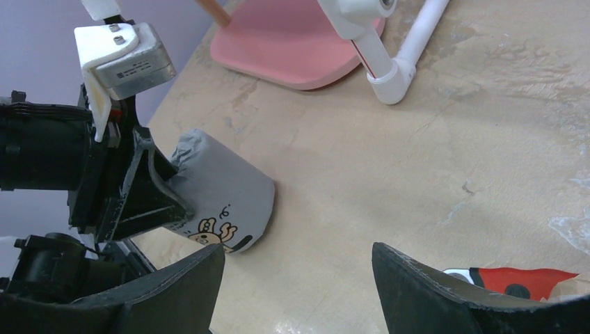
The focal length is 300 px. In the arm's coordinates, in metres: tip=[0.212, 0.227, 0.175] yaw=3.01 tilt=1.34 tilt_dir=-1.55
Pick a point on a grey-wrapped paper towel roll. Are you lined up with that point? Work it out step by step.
Grey-wrapped paper towel roll: at (228, 191)
Going straight down, the gripper lands at: (397, 294)
Offset right in the image ≈ -0.133 m
Offset up in the image ≈ 0.102 m
Image right, in the arm's axes = (cos(yaw), sin(yaw)) = (cos(3.01), sin(3.01)) = (-0.991, 0.131)
Image up, in the arm's axes = (-sin(yaw), cos(yaw)) = (-0.131, -0.991)
Move = offset right × image right + offset up × image up = -0.133 × (-0.991, 0.131) + 0.102 × (-0.131, -0.991) = (0.118, -0.119) m
New position = tip + move = (0.212, 0.227) + (0.118, -0.119) = (0.330, 0.108) m
Length of the move = √(0.118² + (-0.119)²) = 0.168 m
Lined up (within 0.02 m)? 0.168 ≥ 0.02, so no
